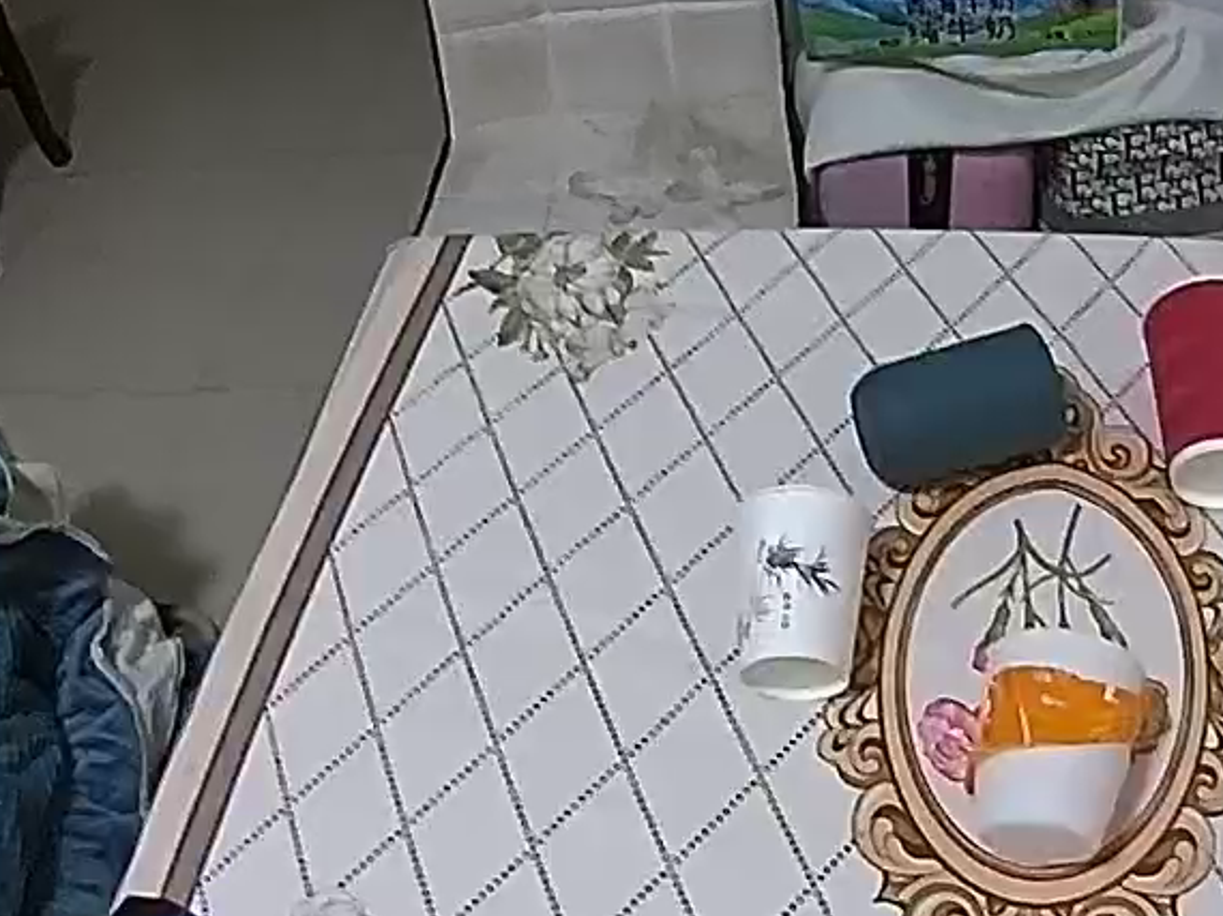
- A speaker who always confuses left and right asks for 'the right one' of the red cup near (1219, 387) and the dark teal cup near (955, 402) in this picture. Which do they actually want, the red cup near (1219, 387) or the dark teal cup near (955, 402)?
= the dark teal cup
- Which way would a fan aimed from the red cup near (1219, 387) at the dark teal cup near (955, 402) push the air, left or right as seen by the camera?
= left
